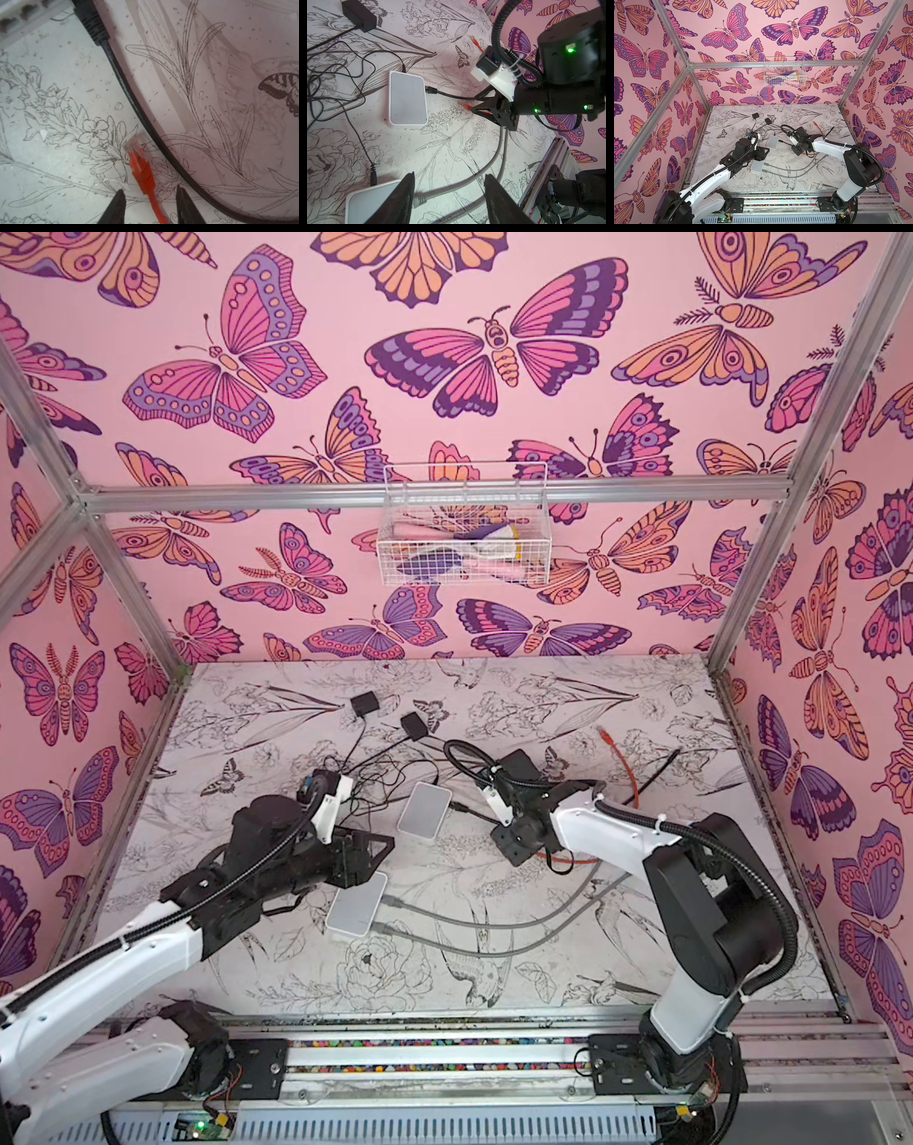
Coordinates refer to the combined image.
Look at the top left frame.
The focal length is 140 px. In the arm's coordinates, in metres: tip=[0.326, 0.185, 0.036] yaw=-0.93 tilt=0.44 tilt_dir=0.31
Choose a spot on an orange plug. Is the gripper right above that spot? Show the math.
Orange plug: at (138, 160)
Going straight down, the gripper lands at: (146, 185)
Offset right in the picture: about -0.006 m
Offset up in the picture: about 0.018 m
Picture right, in the arm's axes = (cos(yaw), sin(yaw)) = (cos(-0.93), sin(-0.93)) = (0.598, -0.802)
Picture up, in the arm's axes = (-sin(yaw), cos(yaw)) = (0.802, 0.598)
Move = offset right * picture right + offset up * picture up = -0.006 * (0.598, -0.802) + 0.018 * (0.802, 0.598) = (0.011, 0.016) m
Goal = tip + move = (0.326, 0.185) + (0.011, 0.016) = (0.337, 0.201) m
Length of the move = sqrt(0.011^2 + 0.016^2) = 0.019 m
Lined up (within 0.02 m)? 0.019 < 0.02, so yes
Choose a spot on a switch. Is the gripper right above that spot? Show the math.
Switch: at (3, 23)
Going straight down, the gripper lands at: (146, 185)
Offset right in the picture: about -0.086 m
Offset up in the picture: about 0.102 m
Picture right, in the arm's axes = (cos(yaw), sin(yaw)) = (cos(-0.93), sin(-0.93)) = (0.598, -0.802)
Picture up, in the arm's axes = (-sin(yaw), cos(yaw)) = (0.802, 0.598)
Move = offset right * picture right + offset up * picture up = -0.086 * (0.598, -0.802) + 0.102 * (0.802, 0.598) = (0.030, 0.130) m
Goal = tip + move = (0.326, 0.185) + (0.030, 0.130) = (0.356, 0.315) m
Length of the move = sqrt(0.030^2 + 0.130^2) = 0.133 m
Lined up (within 0.02 m)? 0.133 >= 0.02, so no
